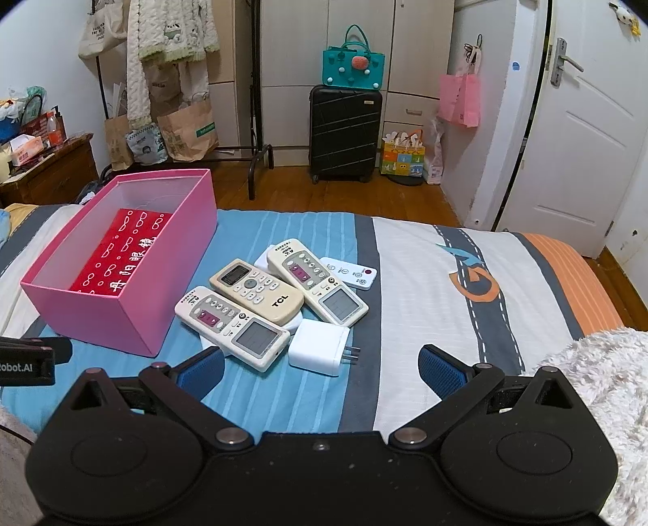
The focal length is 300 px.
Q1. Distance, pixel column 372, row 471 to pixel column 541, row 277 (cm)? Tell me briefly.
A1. Best guess: 51.0 centimeters.

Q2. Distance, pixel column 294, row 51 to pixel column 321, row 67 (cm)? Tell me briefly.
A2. Best guess: 17.1 centimeters.

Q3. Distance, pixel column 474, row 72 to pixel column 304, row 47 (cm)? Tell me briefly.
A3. Best guess: 85.9 centimeters.

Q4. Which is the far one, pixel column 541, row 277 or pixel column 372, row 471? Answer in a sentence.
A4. It would be pixel column 541, row 277.

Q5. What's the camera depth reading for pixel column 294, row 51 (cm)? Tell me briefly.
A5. Depth: 122.1 centimeters.

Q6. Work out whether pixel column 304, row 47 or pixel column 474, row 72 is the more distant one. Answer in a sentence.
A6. That's pixel column 304, row 47.

